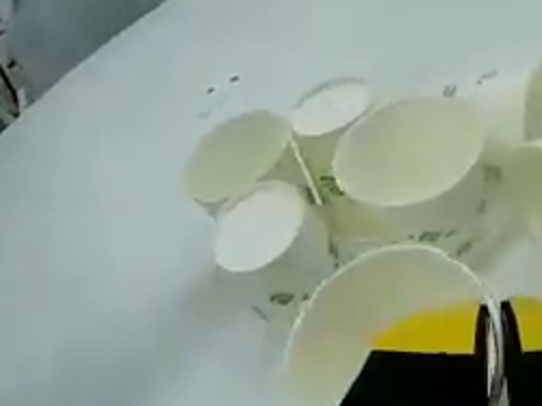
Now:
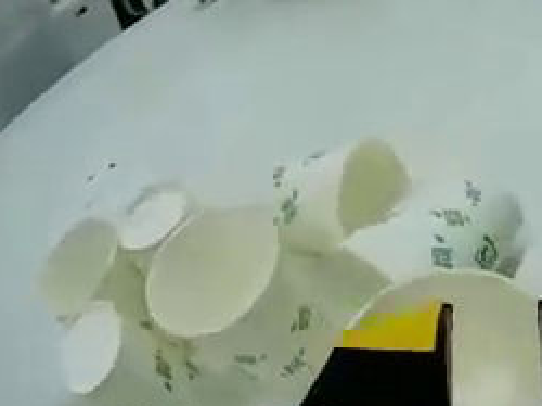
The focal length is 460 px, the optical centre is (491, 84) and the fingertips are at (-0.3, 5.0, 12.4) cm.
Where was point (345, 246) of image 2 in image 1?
[533, 145]
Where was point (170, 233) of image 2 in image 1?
[355, 120]
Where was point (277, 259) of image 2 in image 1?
[481, 144]
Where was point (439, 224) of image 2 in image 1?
out of view
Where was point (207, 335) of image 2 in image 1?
[405, 206]
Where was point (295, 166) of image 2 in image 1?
[467, 84]
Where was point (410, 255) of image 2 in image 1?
out of view
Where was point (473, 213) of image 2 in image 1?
out of view
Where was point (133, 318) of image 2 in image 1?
[305, 200]
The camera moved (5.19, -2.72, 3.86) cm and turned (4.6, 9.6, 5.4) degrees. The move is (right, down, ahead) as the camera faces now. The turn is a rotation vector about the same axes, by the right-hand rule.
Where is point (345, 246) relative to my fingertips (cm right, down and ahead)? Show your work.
Match in image 1: (533, 145)
Lens distortion: too large to triangulate
Estimated depth ≈ 18.2 cm
Right of the camera ≈ -6.3 cm
Down from the camera ≈ 7.0 cm
From the fingertips = (right, down, depth) - fingertips = (-6.3, 7.0, 18.2) - (-0.3, 5.0, 12.4) = (-6.0, 2.0, 5.8) cm
Would closing now pinch that exact spot? no
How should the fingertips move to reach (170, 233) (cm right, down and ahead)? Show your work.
Match in image 1: (355, 120)
Lens distortion: too large to triangulate
Estimated depth ≈ 17.5 cm
Right of the camera ≈ -15.7 cm
Down from the camera ≈ 7.3 cm
From the fingertips = (right, down, depth) - fingertips = (-15.7, 7.3, 17.5) - (-0.3, 5.0, 12.4) = (-15.4, 2.3, 5.1) cm
Would closing now pinch that exact spot? no
